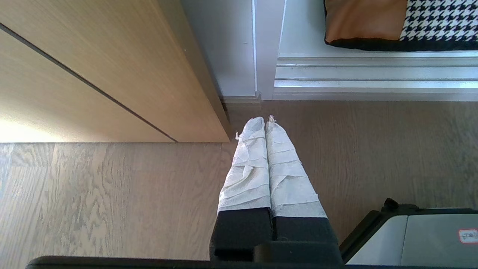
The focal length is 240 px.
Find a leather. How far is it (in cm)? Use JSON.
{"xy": [362, 19], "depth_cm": 59.1}
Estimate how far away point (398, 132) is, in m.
0.700
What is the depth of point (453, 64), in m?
0.661
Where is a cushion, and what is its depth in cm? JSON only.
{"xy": [392, 25], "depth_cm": 58.5}
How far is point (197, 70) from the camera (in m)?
0.319
